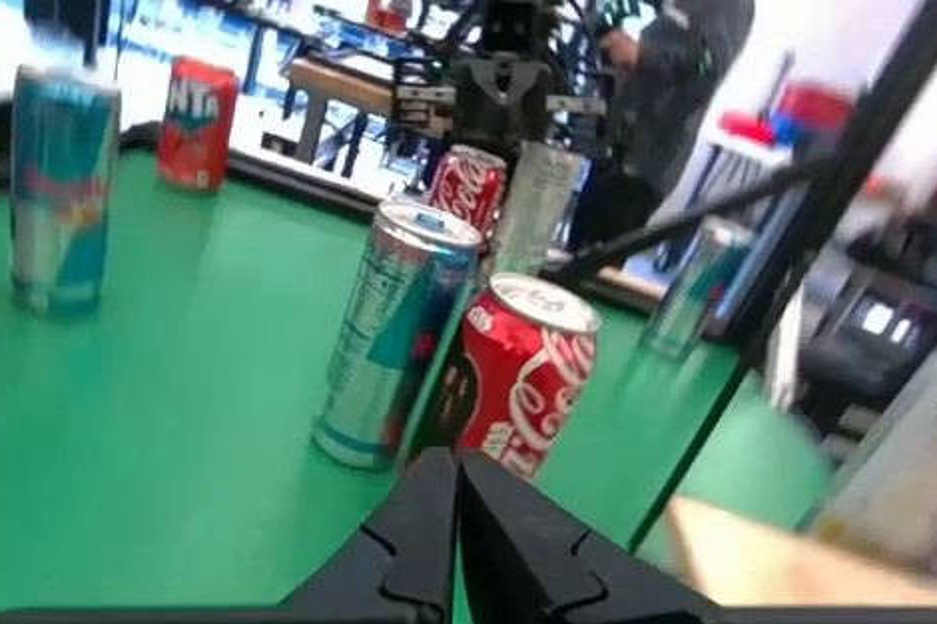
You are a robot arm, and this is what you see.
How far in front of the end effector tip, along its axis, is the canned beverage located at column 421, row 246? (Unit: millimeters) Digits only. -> 198
